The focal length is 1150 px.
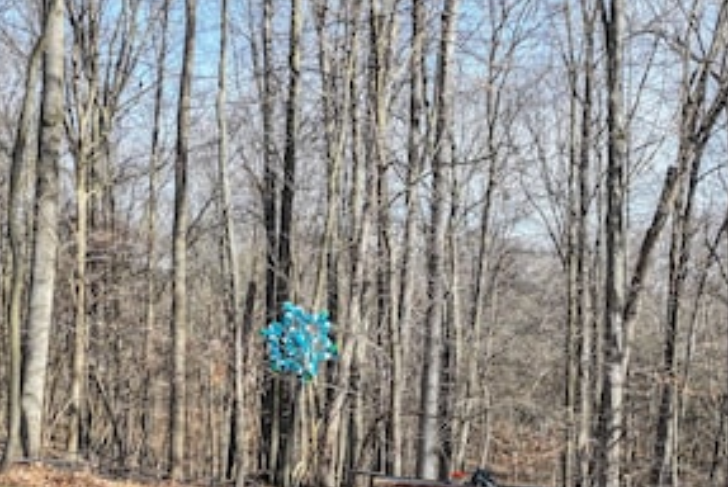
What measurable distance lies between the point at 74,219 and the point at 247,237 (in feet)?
28.6

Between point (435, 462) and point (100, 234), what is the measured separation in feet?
41.3

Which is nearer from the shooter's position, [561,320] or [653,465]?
[653,465]

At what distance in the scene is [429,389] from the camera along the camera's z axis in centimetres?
1363

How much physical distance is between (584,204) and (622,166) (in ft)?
27.8

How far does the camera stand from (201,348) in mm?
27665

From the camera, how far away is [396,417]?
15.6 m

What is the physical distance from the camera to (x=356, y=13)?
1740cm

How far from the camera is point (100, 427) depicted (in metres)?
31.9

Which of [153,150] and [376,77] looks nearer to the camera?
[376,77]

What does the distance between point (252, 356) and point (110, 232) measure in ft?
26.5

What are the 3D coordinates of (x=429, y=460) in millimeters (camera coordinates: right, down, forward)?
(769, 2528, 13222)

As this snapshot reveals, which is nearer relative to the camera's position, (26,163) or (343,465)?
(26,163)

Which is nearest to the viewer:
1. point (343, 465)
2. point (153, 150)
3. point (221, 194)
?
point (221, 194)

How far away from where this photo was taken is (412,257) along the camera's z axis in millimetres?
18440

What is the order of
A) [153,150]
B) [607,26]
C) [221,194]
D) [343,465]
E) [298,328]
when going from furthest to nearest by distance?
[153,150]
[343,465]
[221,194]
[607,26]
[298,328]

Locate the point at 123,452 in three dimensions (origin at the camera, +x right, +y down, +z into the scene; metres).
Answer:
(-5.18, 4.51, 24.61)

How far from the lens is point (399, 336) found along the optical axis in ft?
55.3

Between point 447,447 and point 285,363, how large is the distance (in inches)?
449

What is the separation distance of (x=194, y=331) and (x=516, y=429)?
10.1m

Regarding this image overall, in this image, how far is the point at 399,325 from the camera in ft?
56.7

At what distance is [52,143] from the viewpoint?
13156 mm

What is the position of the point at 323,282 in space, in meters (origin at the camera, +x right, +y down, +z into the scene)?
(-0.58, 0.57, 16.39)
